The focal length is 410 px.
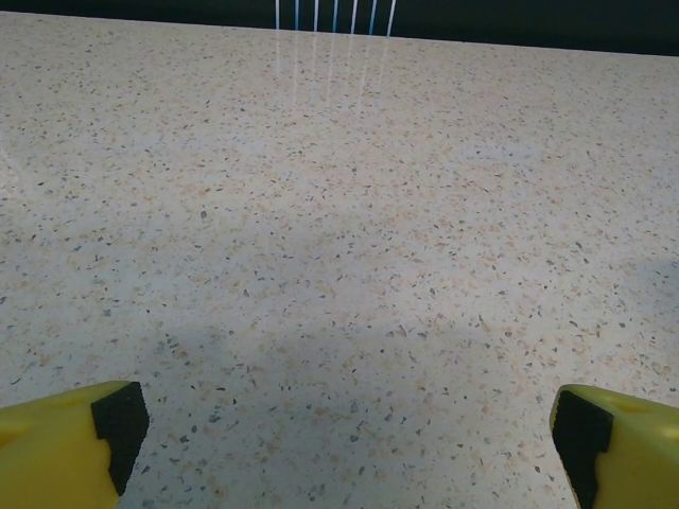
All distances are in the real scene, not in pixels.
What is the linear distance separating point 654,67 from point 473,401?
438 mm

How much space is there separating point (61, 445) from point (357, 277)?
0.150 metres

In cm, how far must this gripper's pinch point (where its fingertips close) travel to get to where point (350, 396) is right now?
7.7

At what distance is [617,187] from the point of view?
0.276m

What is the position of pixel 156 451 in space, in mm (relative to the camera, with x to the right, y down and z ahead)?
(-66, 71, 147)

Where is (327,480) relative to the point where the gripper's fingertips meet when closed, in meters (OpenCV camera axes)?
(-0.006, 0.047, 0.053)

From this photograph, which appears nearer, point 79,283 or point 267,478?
point 267,478

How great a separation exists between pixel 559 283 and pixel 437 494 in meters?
0.127

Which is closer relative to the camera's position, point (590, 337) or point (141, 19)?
point (590, 337)

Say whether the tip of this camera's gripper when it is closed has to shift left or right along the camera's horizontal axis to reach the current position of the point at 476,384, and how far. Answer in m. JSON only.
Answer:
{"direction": "right", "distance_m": 0.057}

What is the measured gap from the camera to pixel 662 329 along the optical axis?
0.663 ft

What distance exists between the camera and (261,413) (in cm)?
15.9

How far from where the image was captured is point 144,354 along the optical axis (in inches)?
6.68

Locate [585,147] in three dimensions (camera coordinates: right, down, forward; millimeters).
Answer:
(182, -79, 303)

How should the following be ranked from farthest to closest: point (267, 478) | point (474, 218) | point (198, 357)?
point (474, 218), point (198, 357), point (267, 478)

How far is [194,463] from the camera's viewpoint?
14.5 cm

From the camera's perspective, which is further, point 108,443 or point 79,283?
point 79,283

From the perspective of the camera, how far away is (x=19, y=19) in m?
0.351

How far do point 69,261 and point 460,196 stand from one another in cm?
21.5

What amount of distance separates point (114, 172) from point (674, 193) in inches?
14.16

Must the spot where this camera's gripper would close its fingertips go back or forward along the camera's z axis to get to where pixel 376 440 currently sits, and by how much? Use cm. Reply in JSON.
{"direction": "forward", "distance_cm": 6.3}

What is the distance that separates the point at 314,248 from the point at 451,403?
99 mm

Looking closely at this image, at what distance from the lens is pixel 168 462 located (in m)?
0.145

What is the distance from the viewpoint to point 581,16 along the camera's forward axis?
16.61 inches

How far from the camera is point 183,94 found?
0.298m

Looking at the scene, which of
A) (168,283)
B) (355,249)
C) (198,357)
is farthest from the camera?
(355,249)

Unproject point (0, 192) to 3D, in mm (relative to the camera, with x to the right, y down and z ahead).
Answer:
(-183, -33, 220)
